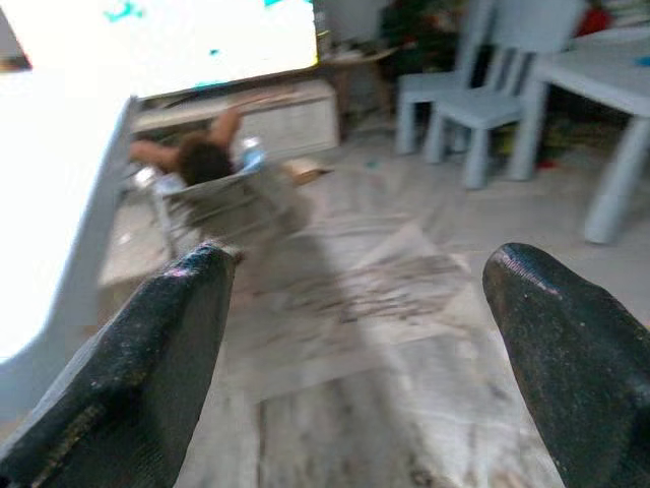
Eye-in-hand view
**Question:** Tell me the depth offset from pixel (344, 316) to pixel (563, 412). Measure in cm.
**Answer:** -106.9 centimetres

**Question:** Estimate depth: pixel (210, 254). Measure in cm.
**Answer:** 9.0 centimetres

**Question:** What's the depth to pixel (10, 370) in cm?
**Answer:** 21.9 centimetres

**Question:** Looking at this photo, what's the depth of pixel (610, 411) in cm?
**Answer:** 6.0 centimetres

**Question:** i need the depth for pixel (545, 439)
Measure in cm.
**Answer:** 7.6 centimetres

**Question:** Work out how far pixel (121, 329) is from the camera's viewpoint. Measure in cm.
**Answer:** 6.4 centimetres

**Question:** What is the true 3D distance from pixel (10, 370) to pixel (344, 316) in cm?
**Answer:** 95.8 centimetres

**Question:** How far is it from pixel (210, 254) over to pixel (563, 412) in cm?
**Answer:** 7.4 centimetres

